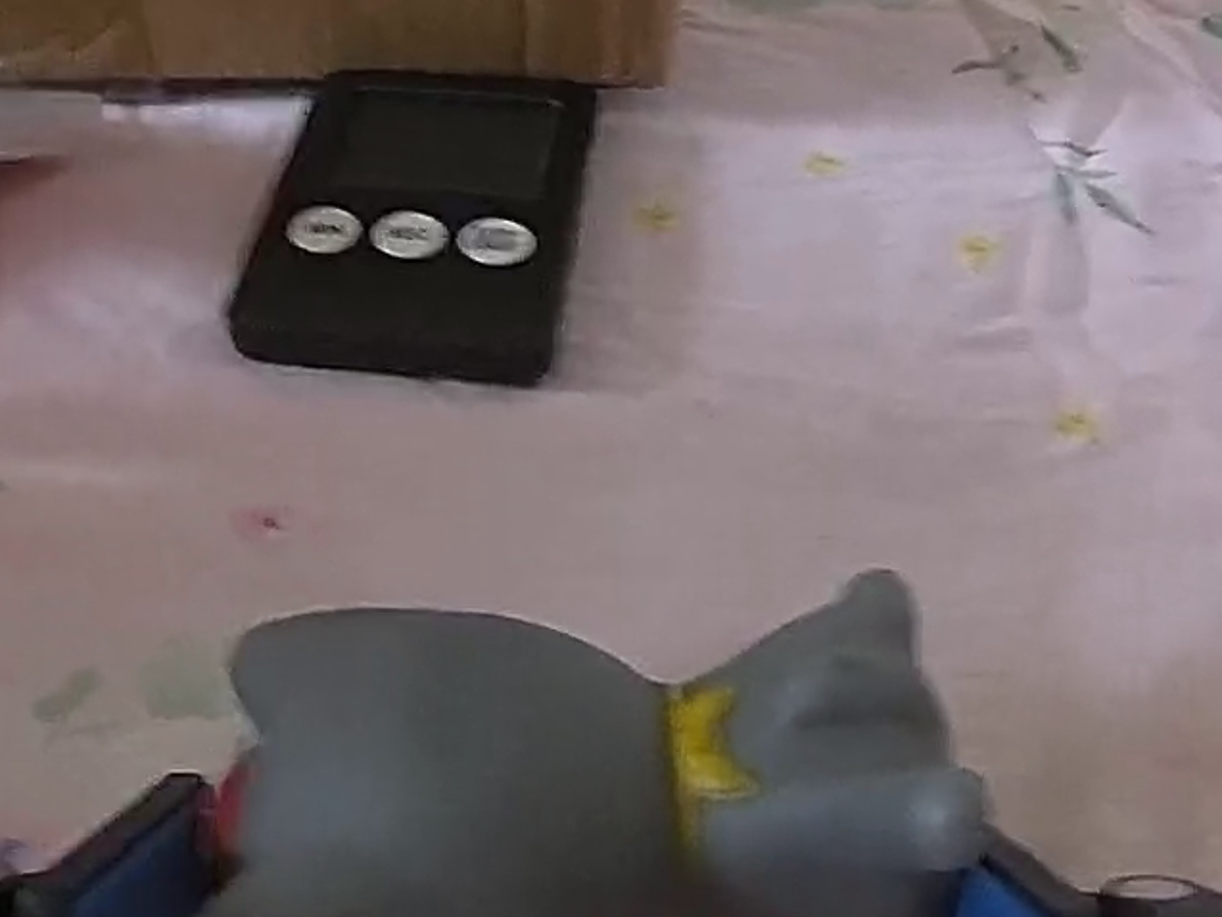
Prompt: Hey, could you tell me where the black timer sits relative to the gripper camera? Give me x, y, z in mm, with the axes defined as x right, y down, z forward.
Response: (-22, -45, 230)

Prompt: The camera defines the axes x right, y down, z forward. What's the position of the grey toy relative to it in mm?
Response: (-8, 27, 115)

